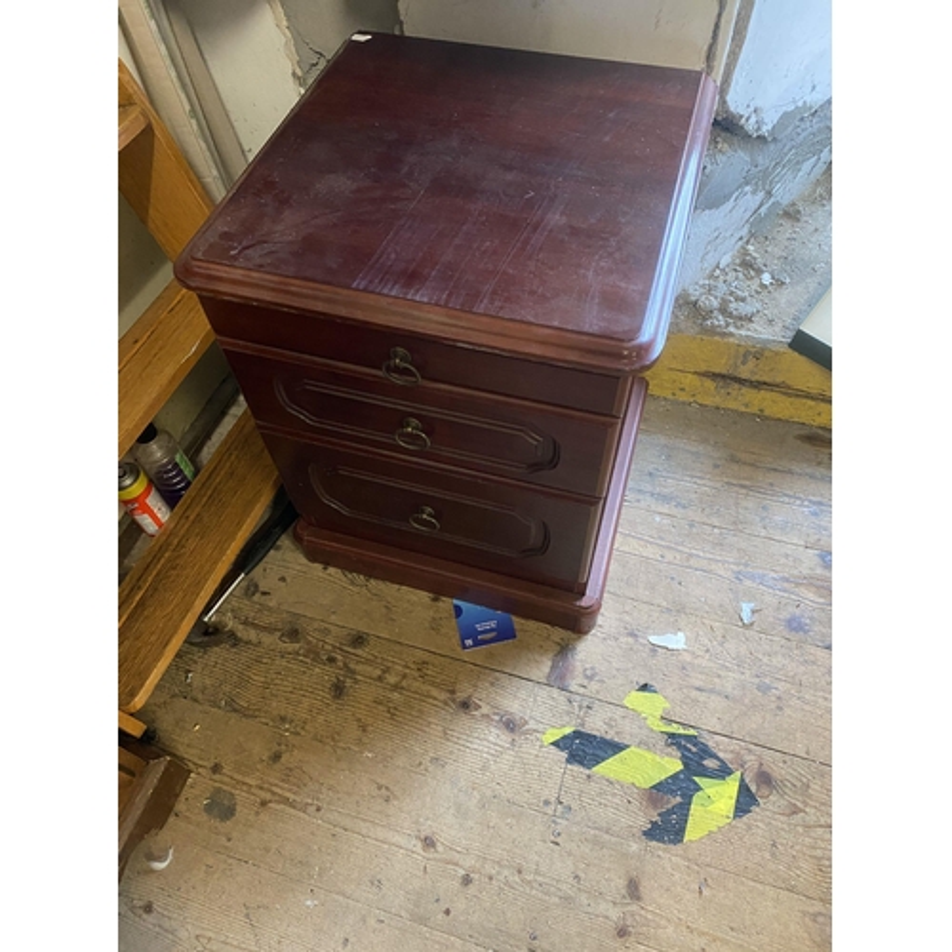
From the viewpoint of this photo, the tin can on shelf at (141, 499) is 5.4 feet away.
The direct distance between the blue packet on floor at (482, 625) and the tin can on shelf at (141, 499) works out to 1.9 feet.
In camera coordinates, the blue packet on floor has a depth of 5.4 feet.
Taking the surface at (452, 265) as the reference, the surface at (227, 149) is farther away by 1.6 feet.
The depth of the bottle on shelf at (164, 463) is 5.5 feet.
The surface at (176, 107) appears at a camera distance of 5.1 feet.
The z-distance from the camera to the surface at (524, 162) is 4.2 feet.
